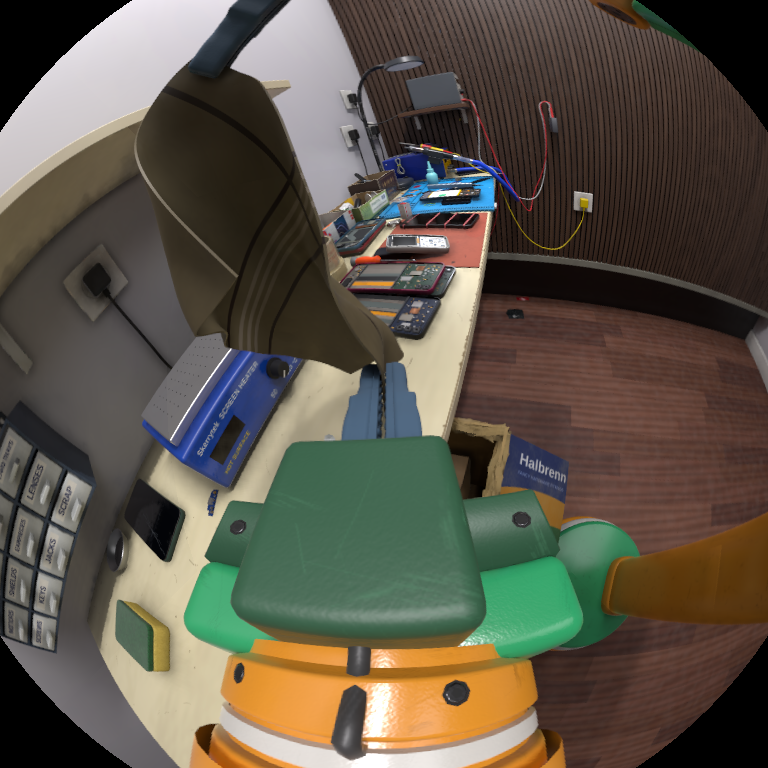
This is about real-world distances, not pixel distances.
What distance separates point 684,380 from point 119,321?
190.1cm

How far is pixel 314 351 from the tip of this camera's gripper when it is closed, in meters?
0.101

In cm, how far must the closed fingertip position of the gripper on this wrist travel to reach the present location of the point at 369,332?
3.7

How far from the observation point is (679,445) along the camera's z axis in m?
0.634

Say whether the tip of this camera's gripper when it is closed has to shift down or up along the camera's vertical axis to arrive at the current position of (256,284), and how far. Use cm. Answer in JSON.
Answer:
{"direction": "up", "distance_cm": 6.4}

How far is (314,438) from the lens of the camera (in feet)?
0.875

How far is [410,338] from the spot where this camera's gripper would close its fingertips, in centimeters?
15.4

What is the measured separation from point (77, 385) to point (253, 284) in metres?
0.363

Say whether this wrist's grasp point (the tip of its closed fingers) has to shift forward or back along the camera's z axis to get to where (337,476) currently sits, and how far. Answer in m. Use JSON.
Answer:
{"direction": "back", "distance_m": 0.126}

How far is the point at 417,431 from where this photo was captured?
103 millimetres

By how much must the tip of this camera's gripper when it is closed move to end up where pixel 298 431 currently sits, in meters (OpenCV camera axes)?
(-0.090, 0.055, 0.109)

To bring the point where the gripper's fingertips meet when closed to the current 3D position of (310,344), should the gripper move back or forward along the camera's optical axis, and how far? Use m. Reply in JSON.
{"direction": "forward", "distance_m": 0.068}

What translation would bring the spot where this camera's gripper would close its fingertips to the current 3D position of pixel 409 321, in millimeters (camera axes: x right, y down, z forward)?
(30, -70, 157)

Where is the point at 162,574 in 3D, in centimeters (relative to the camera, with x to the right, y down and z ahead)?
(-26.6, 22.9, 19.9)

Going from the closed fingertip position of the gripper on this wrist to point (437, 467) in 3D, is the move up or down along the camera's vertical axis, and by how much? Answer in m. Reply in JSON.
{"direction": "down", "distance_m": 0.018}

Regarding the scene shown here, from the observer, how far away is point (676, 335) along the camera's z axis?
2.928 ft

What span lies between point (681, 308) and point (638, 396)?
2.545 feet

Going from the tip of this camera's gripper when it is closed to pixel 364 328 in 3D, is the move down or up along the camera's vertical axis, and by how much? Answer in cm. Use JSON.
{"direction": "up", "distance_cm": 2.3}

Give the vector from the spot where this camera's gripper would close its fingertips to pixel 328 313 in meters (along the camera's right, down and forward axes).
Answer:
(-0.045, -0.052, 0.046)

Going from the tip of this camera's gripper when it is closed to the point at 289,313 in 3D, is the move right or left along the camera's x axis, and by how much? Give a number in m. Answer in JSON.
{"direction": "left", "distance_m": 0.074}
